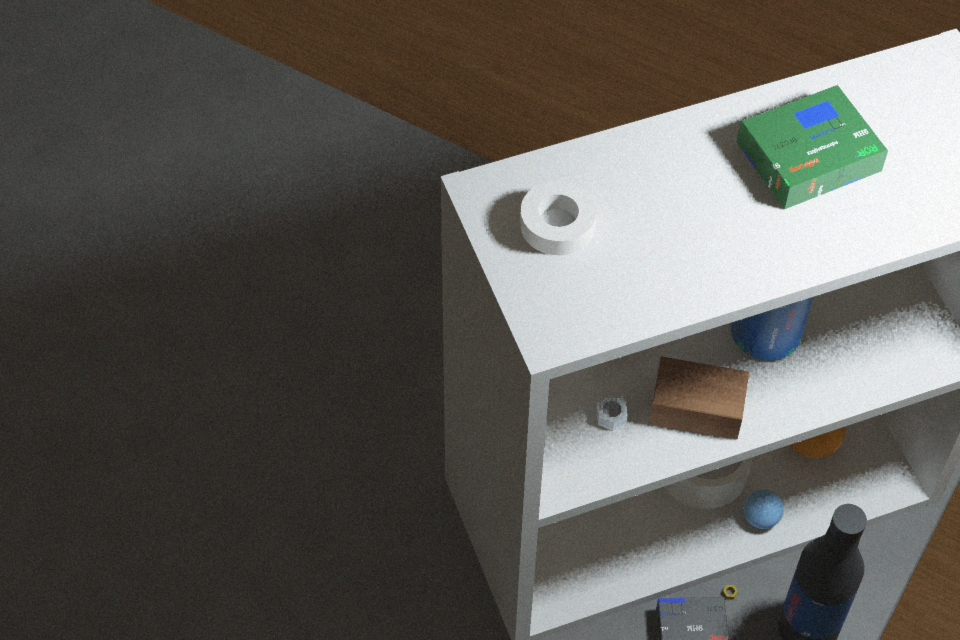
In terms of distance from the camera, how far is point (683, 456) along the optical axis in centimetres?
160.6

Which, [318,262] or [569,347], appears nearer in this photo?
[569,347]

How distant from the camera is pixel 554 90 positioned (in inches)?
121.72

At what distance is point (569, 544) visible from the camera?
1829 millimetres

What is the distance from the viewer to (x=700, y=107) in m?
1.509

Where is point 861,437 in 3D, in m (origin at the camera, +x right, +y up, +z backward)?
(0.400, -0.123, -1.901)

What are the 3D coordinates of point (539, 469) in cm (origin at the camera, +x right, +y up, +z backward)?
(4.9, -12.3, -149.2)

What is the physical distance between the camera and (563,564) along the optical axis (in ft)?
5.961

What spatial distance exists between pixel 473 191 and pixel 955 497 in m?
1.441

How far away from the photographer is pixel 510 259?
1.421 meters

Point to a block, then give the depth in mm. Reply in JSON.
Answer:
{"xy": [699, 397], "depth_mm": 1597}

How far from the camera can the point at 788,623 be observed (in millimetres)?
1759

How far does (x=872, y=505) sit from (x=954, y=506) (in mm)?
853

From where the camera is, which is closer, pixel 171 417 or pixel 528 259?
pixel 528 259

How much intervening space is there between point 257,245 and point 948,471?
794mm

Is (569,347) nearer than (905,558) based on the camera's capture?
Yes

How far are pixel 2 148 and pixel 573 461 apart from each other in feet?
2.923

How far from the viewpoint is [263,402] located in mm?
1937
